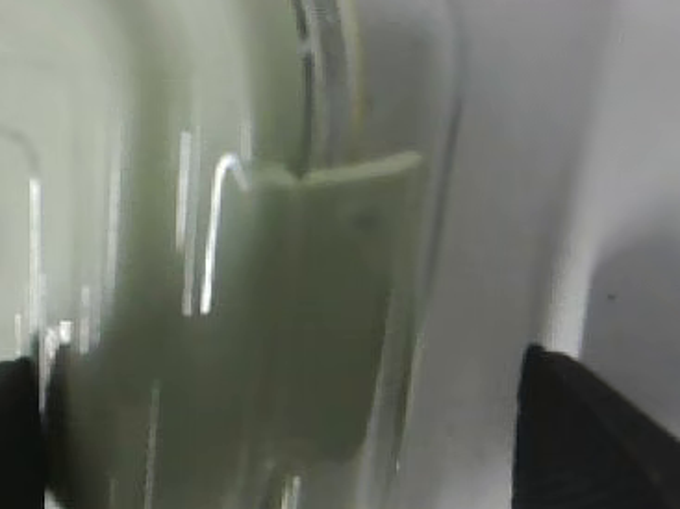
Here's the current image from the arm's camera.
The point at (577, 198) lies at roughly 0.13 m from the camera.
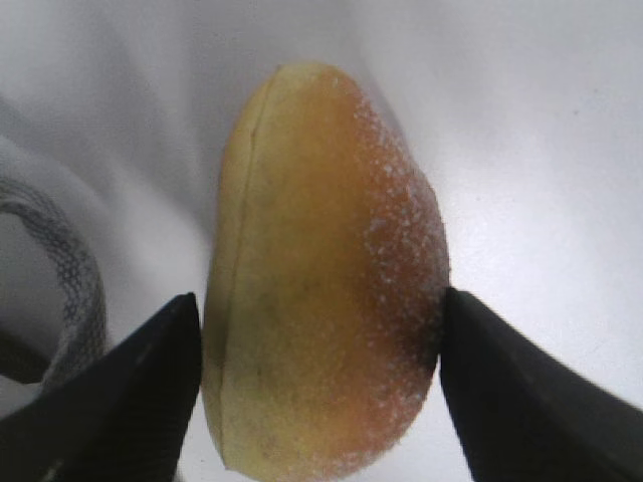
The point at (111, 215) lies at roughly 0.17 m from the camera.
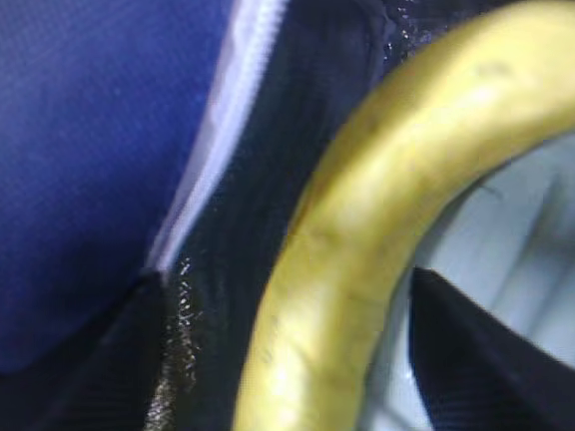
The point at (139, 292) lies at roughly 0.10 m from the camera.
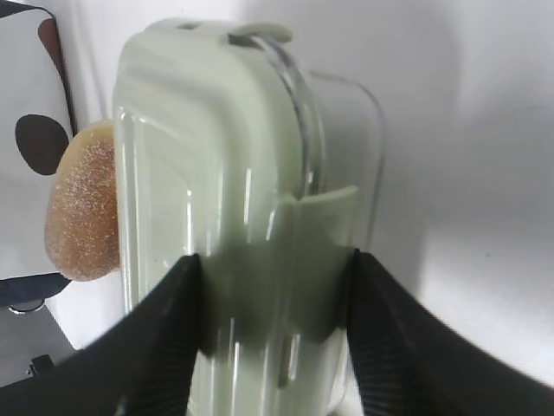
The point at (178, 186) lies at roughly 0.12 m from the camera.
